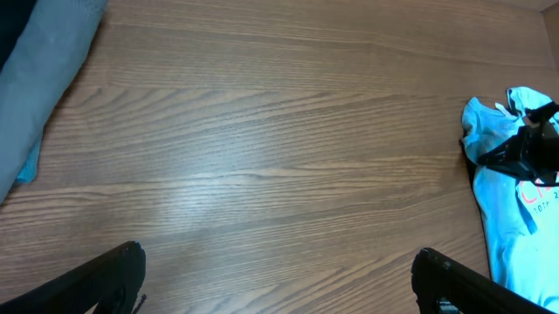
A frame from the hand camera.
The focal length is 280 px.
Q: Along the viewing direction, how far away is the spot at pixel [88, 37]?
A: 30.8 cm.
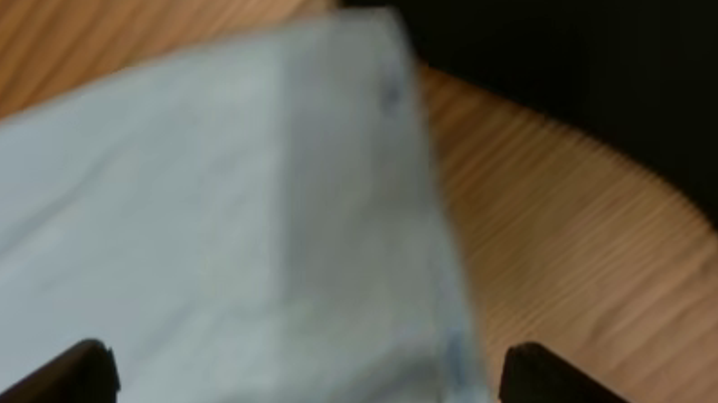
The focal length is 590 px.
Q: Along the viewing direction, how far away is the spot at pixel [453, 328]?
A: 22.8 cm.
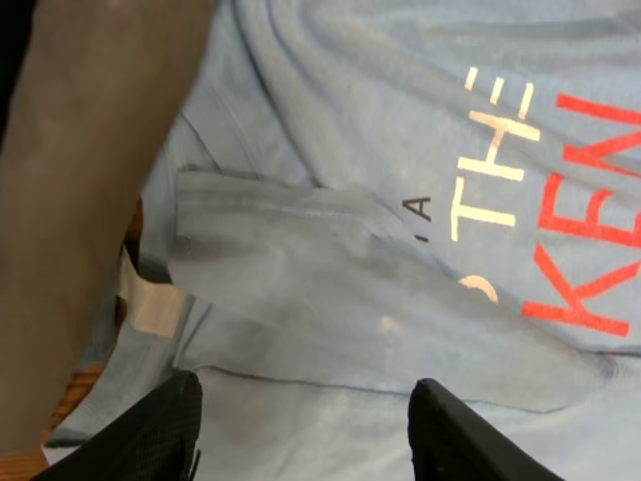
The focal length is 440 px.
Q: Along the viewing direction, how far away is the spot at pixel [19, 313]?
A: 15.1 cm.
